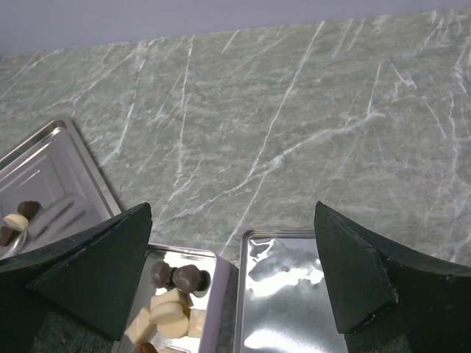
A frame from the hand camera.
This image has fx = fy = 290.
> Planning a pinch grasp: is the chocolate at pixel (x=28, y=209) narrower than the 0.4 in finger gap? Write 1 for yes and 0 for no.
0
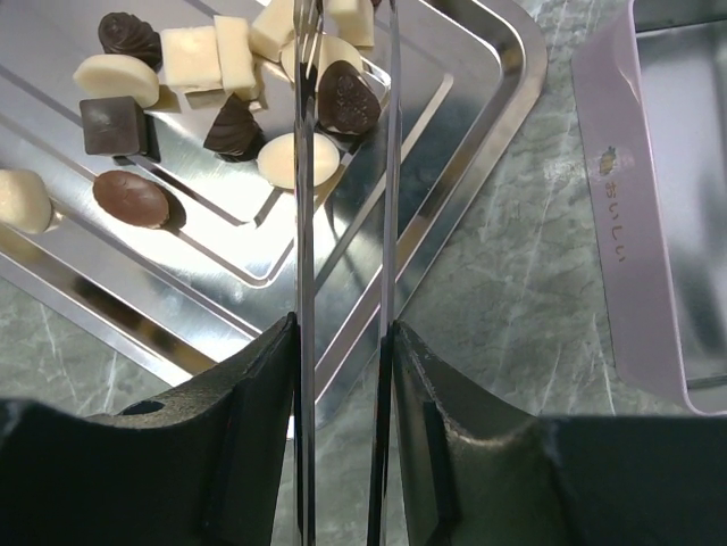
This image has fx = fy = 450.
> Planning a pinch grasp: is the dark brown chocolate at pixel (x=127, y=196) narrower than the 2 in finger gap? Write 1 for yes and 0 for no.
1
